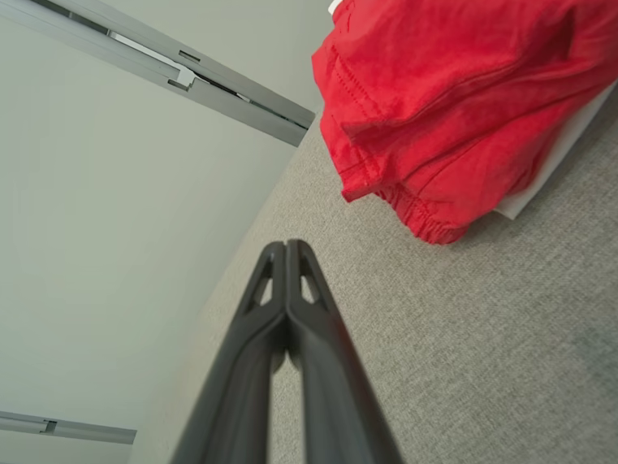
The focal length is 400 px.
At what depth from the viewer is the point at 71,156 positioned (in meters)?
0.486

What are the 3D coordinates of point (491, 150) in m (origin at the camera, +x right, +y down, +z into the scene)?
(0.065, -0.029, 0.147)

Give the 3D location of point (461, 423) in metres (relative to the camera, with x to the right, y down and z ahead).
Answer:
(0.061, 0.077, 0.168)

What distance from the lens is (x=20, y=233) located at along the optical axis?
52.2 centimetres

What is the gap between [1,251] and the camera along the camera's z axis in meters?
0.528

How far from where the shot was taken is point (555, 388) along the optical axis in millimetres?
147

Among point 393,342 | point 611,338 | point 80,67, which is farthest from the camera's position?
point 80,67

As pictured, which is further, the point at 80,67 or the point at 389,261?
the point at 80,67

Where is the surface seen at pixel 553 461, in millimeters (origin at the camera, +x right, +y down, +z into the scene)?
(82, 77, 141)

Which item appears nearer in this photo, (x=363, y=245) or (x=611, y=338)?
(x=611, y=338)

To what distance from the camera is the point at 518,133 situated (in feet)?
0.469

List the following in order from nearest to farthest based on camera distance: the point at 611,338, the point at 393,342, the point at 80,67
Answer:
the point at 611,338
the point at 393,342
the point at 80,67

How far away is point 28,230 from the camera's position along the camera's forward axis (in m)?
0.522

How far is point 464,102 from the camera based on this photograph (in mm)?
143

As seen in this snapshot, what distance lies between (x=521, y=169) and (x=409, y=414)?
0.377 feet

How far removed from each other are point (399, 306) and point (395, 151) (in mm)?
86

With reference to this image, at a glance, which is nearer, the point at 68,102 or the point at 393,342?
the point at 393,342

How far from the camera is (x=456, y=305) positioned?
0.605 ft

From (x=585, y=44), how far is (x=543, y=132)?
0.108 feet

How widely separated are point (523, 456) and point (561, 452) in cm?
1.3

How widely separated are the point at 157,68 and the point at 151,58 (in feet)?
0.044

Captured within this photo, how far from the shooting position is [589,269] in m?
0.149

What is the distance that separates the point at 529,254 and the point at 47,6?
500 millimetres
